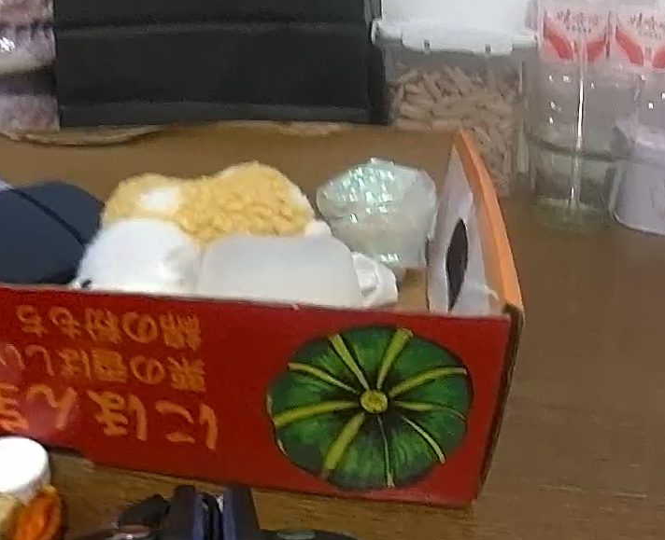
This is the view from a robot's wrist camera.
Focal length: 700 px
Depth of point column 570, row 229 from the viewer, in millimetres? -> The camera is separated from point column 570, row 229 by 462 mm.
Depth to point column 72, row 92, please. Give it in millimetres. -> The camera is separated from point column 72, row 92 by 536 mm.
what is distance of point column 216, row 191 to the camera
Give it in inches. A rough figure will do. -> Point column 216, row 191 sits 13 in from the camera.
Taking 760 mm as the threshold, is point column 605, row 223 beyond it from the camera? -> Nope
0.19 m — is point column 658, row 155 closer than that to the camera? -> Nope
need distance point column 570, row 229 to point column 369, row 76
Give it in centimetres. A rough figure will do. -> Measured in 3D, the distance from point column 570, row 229 to point column 369, row 76 is 18 cm.
